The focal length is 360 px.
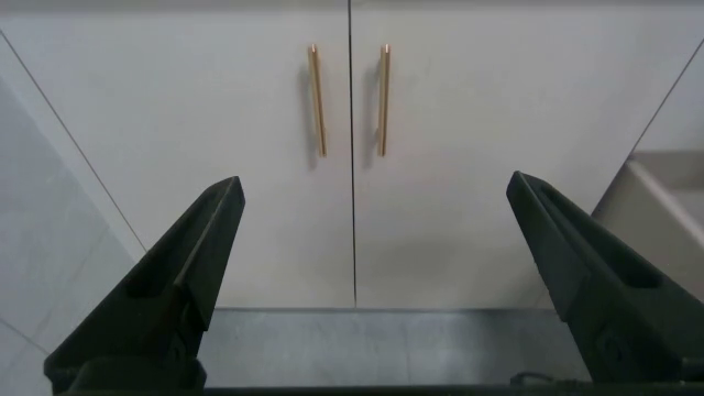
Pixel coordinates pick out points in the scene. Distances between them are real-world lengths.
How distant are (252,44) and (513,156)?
1.255 feet

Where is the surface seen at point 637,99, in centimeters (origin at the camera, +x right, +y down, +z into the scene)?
(37.0, -13.4, 45.2)

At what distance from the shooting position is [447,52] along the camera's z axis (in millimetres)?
408

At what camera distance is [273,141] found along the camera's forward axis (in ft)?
1.639

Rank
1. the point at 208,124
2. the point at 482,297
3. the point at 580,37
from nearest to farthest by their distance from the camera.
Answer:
the point at 580,37 → the point at 208,124 → the point at 482,297

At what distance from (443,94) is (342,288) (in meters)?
0.486

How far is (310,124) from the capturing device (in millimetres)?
480

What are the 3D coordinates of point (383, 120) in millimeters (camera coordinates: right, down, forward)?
(42, -103, 442)

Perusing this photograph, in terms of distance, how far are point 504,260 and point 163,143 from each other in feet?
2.074

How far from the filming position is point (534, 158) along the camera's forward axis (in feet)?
1.708

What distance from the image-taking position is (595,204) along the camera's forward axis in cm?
58.8

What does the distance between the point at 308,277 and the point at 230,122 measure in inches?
15.19

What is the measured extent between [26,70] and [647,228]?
2.787 ft

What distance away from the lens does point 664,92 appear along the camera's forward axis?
1.458 feet

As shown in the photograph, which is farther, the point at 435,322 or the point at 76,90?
the point at 435,322

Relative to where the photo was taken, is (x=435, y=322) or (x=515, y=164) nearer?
(x=515, y=164)

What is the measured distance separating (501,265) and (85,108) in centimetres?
74.1

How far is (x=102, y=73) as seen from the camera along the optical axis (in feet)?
1.408

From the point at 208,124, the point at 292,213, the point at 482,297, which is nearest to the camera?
the point at 208,124

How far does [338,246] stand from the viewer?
0.674 metres

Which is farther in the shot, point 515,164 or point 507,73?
point 515,164

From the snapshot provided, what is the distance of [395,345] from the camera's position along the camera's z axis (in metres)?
0.908

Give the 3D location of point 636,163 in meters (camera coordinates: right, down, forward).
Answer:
(0.432, -0.061, 0.529)
